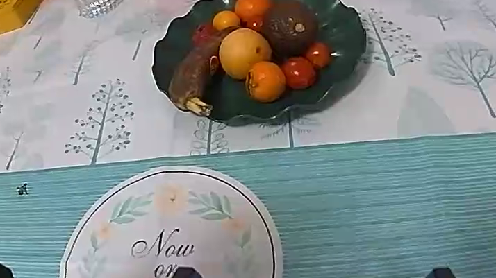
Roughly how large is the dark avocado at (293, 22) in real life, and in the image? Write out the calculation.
Physical span ≈ 5.6 cm
Endpoints: (271, 46), (308, 8)
Span in pixels = √((308 - 271)² + (46 - 8)²) = 53 px
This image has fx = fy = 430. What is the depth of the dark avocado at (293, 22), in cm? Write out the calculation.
Distance = focal length · physical span / span in pixels = 430 · 5.6 / 53 = 45.4 cm
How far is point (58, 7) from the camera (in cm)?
60.5
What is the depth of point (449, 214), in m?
0.349
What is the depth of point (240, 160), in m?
0.394
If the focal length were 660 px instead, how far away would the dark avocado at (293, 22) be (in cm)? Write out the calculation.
Distance = focal length · physical span / span in pixels = 660 · 5.6 / 53 = 69.7 cm
